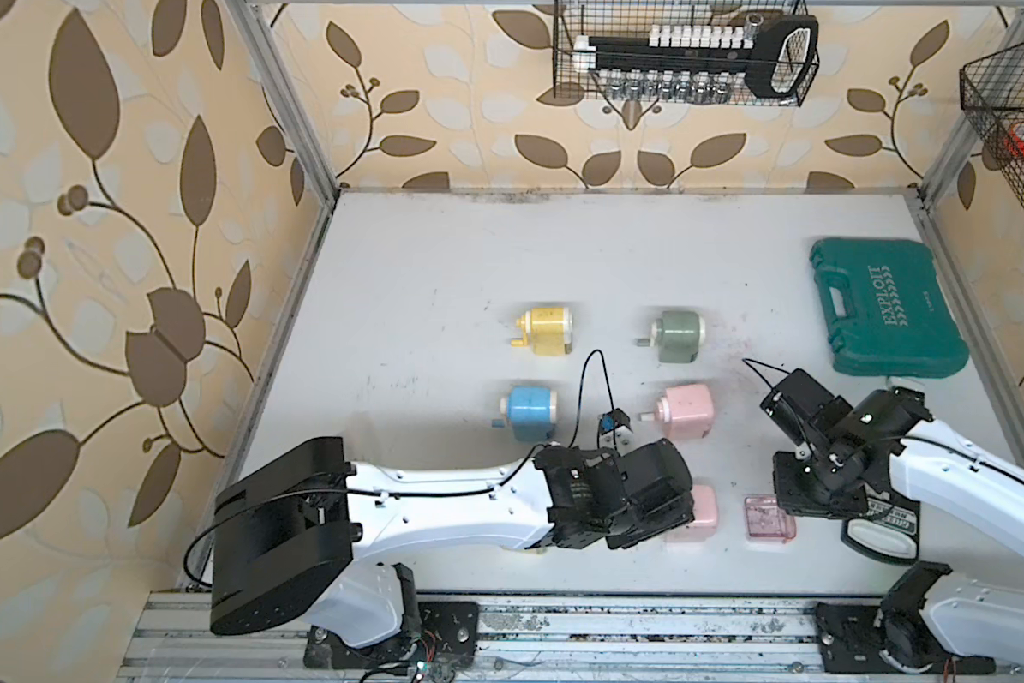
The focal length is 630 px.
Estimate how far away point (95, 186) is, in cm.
69.7
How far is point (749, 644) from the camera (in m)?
0.763
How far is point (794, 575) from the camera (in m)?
0.809
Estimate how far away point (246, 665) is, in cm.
74.1
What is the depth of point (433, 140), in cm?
117.6
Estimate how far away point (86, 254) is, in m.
0.686
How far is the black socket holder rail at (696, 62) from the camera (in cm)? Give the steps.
Endpoints: (696, 24), (696, 100)
Physical span ≈ 10.8 cm
Apparent span = 100 - 24 = 76 px
Depth = focal length · physical span / apparent span = 630 · 10.8 / 76 = 89.5 cm
